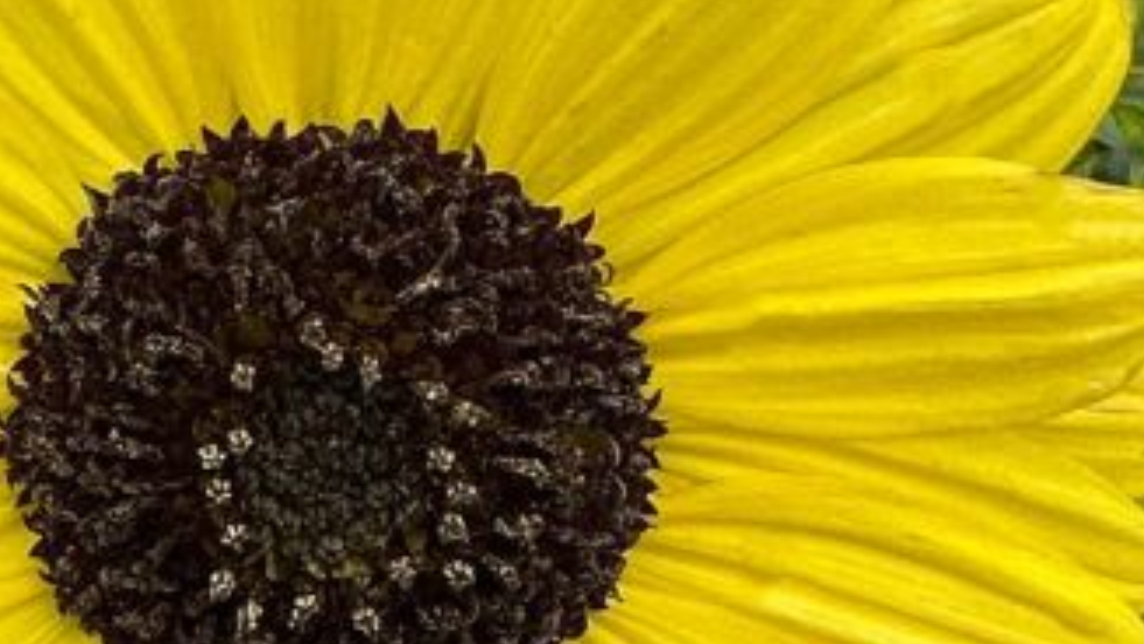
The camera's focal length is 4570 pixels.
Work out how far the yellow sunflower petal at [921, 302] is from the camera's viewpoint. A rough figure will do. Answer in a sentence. From the look of it, the yellow sunflower petal at [921, 302] is 384 mm from the camera.
